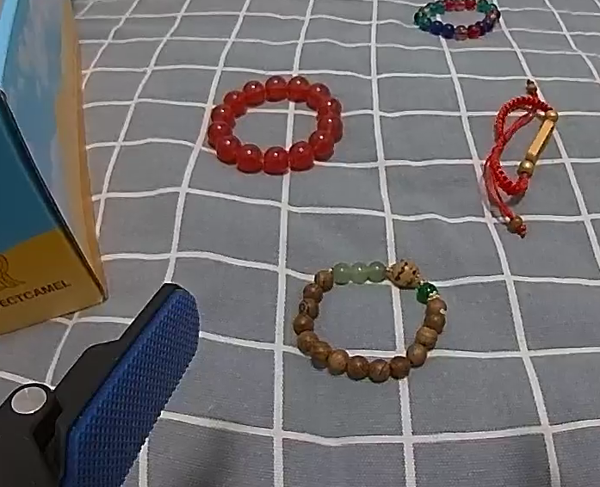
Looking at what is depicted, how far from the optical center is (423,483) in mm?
166

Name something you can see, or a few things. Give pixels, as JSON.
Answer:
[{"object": "wooden bead bracelet", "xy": [370, 322]}, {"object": "red bead bracelet", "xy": [275, 137]}]

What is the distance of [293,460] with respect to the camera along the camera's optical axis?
0.581 ft

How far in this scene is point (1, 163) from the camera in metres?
0.154

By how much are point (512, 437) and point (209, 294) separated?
0.430 ft

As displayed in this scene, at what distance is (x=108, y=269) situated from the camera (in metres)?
0.235

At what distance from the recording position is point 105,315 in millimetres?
219

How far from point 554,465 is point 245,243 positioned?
0.511 feet

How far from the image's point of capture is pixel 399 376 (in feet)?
0.626

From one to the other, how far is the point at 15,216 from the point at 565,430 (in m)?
0.209

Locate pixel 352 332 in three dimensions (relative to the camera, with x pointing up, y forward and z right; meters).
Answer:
(-0.036, 0.208, 0.020)

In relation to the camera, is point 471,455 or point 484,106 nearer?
point 471,455

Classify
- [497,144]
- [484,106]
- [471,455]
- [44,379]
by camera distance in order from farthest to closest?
1. [484,106]
2. [497,144]
3. [44,379]
4. [471,455]

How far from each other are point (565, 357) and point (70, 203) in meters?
0.207

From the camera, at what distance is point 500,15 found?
356mm

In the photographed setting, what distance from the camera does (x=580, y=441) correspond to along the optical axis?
0.534 ft

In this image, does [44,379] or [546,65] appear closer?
[44,379]

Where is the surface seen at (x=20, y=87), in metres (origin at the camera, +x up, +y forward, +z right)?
(0.048, 0.161, -0.100)
